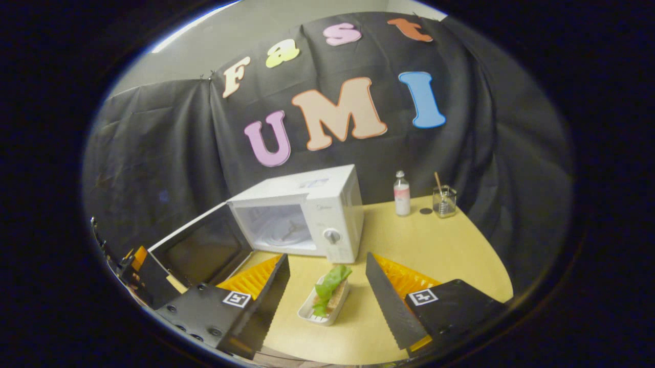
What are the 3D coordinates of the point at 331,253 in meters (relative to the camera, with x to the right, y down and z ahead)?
(0.008, 0.207, 0.422)

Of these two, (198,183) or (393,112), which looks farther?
(198,183)

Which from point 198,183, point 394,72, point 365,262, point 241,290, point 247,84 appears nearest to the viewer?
point 241,290

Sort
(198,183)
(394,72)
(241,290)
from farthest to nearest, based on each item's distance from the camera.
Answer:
1. (198,183)
2. (394,72)
3. (241,290)

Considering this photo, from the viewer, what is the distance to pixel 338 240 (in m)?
0.40

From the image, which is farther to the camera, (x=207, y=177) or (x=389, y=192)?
(x=207, y=177)

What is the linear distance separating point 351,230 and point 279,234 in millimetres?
324

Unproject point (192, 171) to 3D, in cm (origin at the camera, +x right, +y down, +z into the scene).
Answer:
(-85.9, -11.7, 76.2)

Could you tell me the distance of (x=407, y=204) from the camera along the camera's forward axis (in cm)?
57.6

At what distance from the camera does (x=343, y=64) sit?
1.728ft

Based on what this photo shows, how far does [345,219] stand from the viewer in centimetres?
37.3

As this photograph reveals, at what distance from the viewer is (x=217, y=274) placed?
36.8 centimetres

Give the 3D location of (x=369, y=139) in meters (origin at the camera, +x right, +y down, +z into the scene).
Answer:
(0.168, -0.225, 0.639)

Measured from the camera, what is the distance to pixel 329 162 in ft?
2.39

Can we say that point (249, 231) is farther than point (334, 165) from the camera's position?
No

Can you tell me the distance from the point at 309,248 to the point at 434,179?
60.4cm

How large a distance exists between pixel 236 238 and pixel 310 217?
1.100ft

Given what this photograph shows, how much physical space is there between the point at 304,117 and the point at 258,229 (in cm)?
58.6

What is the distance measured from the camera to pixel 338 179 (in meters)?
0.47

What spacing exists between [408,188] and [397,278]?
0.53 meters

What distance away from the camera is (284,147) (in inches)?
30.11

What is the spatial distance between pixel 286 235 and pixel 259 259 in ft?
0.51

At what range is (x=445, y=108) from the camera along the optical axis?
1.551ft
